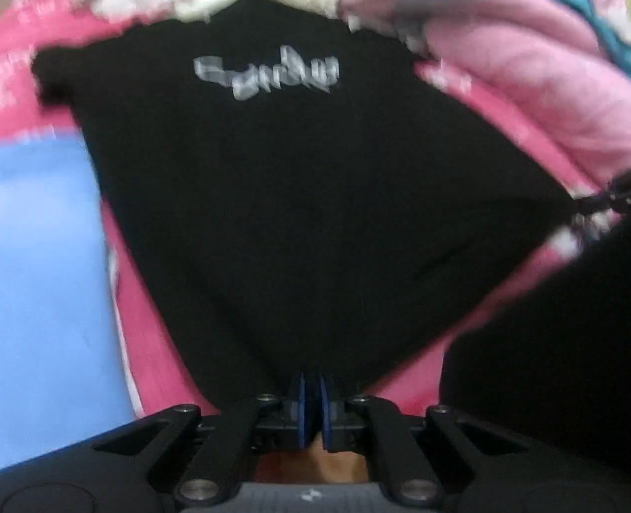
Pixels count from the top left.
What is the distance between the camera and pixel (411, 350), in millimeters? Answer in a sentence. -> In camera coordinates, pixel (411, 350) has a depth of 209 mm.
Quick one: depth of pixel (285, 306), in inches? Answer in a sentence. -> The range from the camera to pixel (285, 306) is 7.8 in.
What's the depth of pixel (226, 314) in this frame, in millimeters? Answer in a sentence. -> Pixel (226, 314) has a depth from the camera of 186 mm.
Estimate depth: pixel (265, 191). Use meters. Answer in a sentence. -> In this image, the depth of pixel (265, 191) is roughly 0.243 m.
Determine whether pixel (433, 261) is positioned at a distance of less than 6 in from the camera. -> no
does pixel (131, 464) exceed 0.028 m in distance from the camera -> yes
